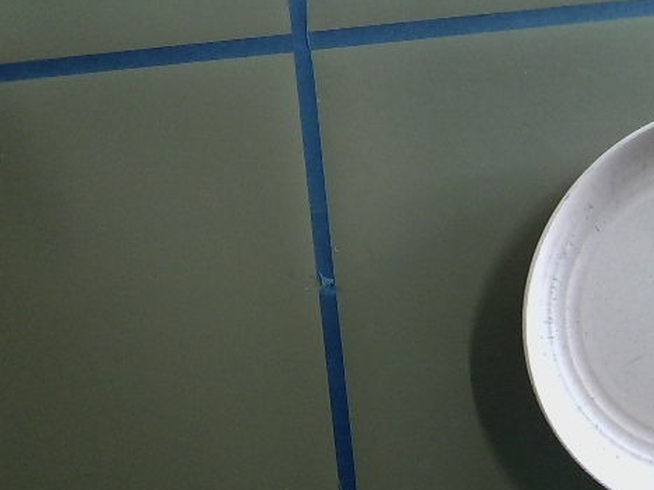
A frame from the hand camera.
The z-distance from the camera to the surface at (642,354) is 358 mm.
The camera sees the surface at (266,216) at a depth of 368 mm.
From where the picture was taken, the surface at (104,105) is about 368 mm away.
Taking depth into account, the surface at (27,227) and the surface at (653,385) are 363 mm apart.
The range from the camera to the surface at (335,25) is 362 mm.
